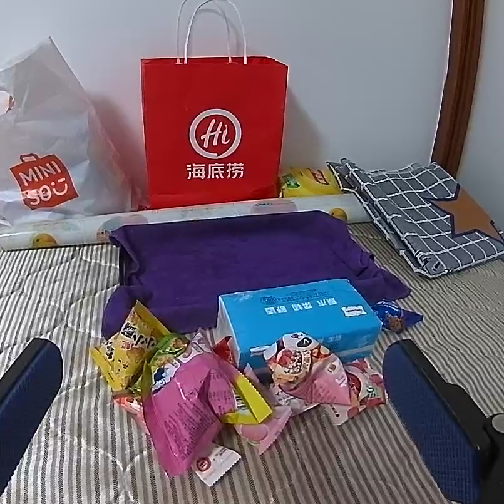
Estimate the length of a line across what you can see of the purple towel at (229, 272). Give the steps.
Real span ≈ 34.8 cm
Endpoints: (118, 282), (376, 261)
Span in pixels = √((376 - 118)² + (282 - 261)²) = 259 px
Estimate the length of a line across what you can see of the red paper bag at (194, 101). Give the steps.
Real span ≈ 22.9 cm
Endpoints: (142, 105), (286, 96)
Span in pixels = √((286 - 142)² + (105 - 96)²) = 144 px
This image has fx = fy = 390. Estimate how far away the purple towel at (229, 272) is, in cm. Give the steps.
Depth = focal length · real span / span in pixels = 390 · 34.8 / 259 = 52.4 cm
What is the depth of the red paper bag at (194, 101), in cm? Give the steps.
Depth = focal length · real span / span in pixels = 390 · 22.9 / 144 = 62.0 cm
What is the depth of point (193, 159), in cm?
62.6
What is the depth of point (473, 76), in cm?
68.0
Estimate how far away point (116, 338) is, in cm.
37.8
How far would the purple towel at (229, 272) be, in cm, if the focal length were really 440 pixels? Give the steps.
Depth = focal length · real span / span in pixels = 440 · 34.8 / 259 = 59.1 cm
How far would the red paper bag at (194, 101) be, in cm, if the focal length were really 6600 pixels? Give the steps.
Depth = focal length · real span / span in pixels = 6600 · 22.9 / 144 = 1049.6 cm
